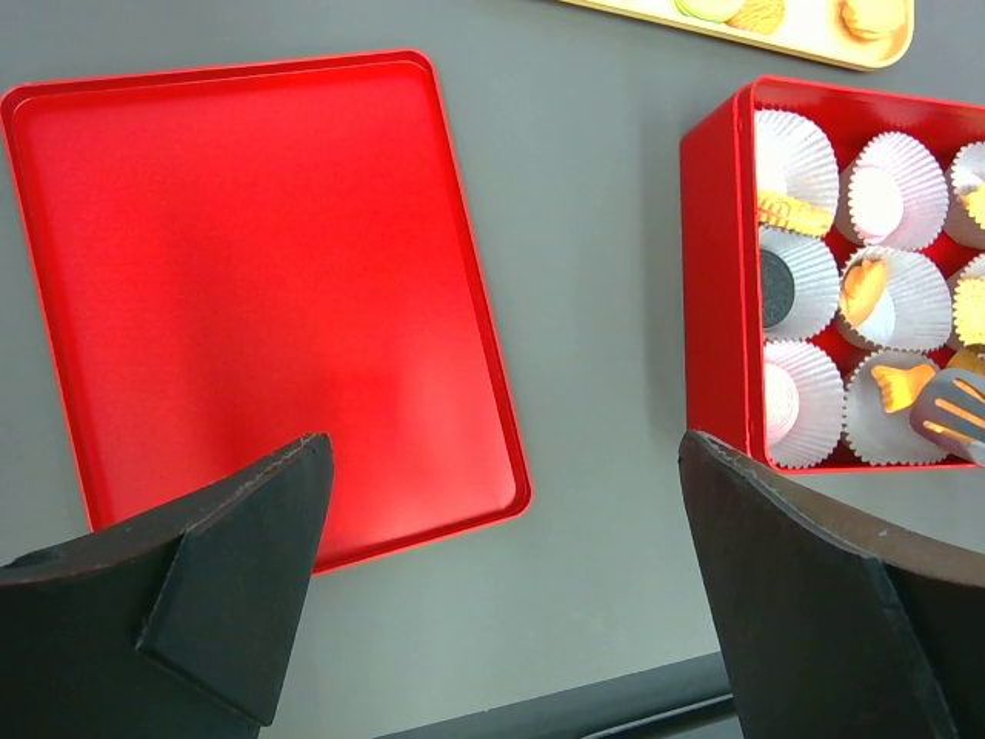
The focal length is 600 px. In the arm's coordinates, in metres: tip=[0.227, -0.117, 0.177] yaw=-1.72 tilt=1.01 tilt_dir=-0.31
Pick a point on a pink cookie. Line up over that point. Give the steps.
Pink cookie: at (777, 384)
Where the gripper would land: (427, 446)
Gap right in the picture ≈ 0.199 m
Gap up in the picture ≈ 0.035 m
Picture right, in the arm's axes = (cos(yaw), sin(yaw)) = (cos(-1.72), sin(-1.72)) = (-0.149, -0.989)
Picture up, in the arm's axes = (-sin(yaw), cos(yaw)) = (0.989, -0.149)
Move = gap right · picture right + gap up · picture up = 0.199 · (-0.149, -0.989) + 0.035 · (0.989, -0.149) = (0.005, -0.202) m
Target = tip + move = (0.227, -0.117) + (0.005, -0.202) = (0.232, -0.319) m
Length of the move = √(0.005² + (-0.202)²) = 0.202 m
Lined up before moving (within 0.02 m)? 0.202 ≥ 0.02, so no
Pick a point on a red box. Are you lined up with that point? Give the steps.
Red box: at (719, 224)
Where the gripper would land: (427, 446)
Gap right in the picture ≈ 0.147 m
Gap up in the picture ≈ 0.116 m
Picture right, in the arm's axes = (cos(yaw), sin(yaw)) = (cos(-1.72), sin(-1.72)) = (-0.149, -0.989)
Picture up, in the arm's axes = (-sin(yaw), cos(yaw)) = (0.989, -0.149)
Move = gap right · picture right + gap up · picture up = 0.147 · (-0.149, -0.989) + 0.116 · (0.989, -0.149) = (0.093, -0.163) m
Target = tip + move = (0.227, -0.117) + (0.093, -0.163) = (0.320, -0.280) m
Length of the move = √(0.093² + (-0.163)²) = 0.188 m
Lined up (within 0.02 m)? 0.188 ≥ 0.02, so no
